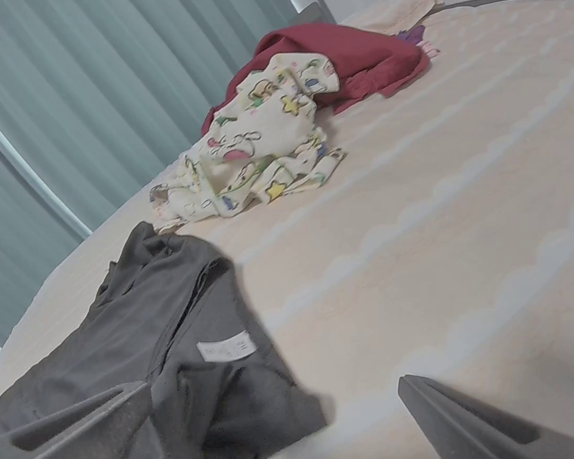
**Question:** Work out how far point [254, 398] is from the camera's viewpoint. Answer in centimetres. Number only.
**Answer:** 11.1

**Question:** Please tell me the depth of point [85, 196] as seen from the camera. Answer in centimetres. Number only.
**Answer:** 137.9

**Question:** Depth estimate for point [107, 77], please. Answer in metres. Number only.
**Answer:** 1.174

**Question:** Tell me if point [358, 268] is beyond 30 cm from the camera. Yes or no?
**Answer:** no

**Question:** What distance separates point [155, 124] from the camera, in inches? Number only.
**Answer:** 53.8

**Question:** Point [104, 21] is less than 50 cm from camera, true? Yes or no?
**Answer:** no

